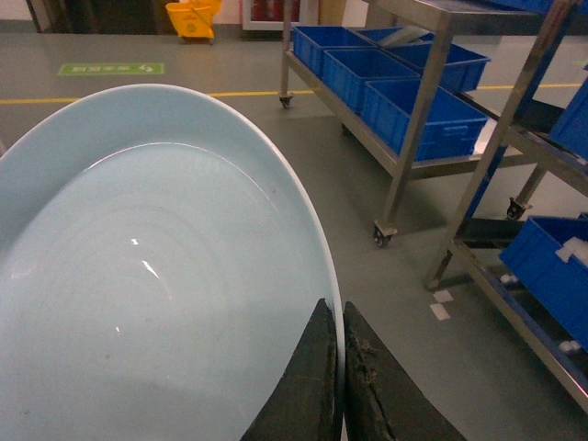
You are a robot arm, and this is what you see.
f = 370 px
Question: Give the depth of the spot at pixel <387, 143> relative to the camera.
Answer: about 1.48 m

Question: Guess how far the spot at pixel <386, 93> is from the lens.
Answer: about 1.65 m

Question: Distance from camera: which is greater, the spot at pixel <459, 242> or the spot at pixel <64, 357>?
Answer: the spot at pixel <459, 242>

Question: Can you tell how far the spot at pixel <80, 225> is from the camera?
Answer: about 0.15 m

Question: Say the depth of the spot at pixel <175, 152>.
Answer: about 0.14 m

